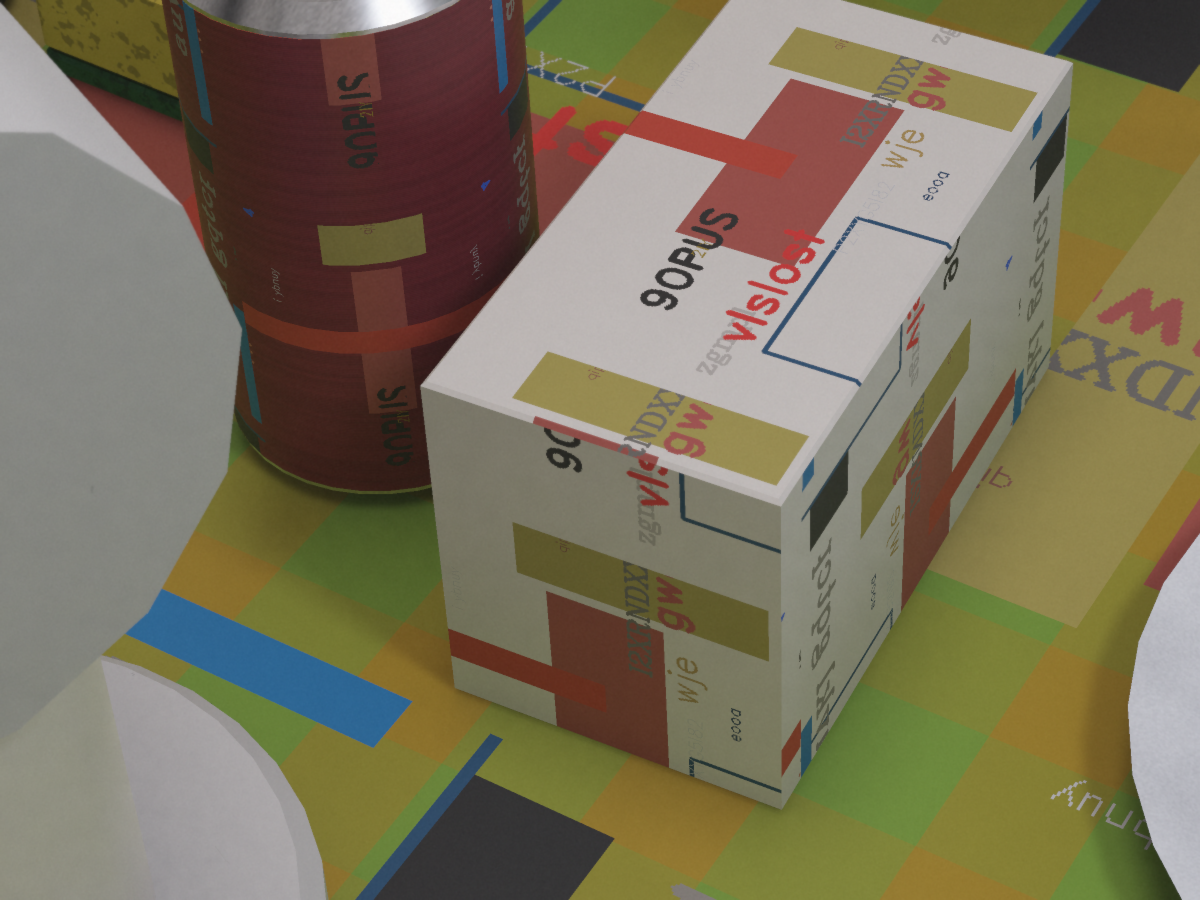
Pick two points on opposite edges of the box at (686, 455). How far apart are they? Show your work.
True size ≈ 15.3 cm
Edges: (530, 715), (944, 28)
Apparent size = √((944 − 530)² + (715 − 28)²) = 802 px
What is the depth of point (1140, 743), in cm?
54.9
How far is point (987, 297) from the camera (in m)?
0.58
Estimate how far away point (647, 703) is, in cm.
56.1
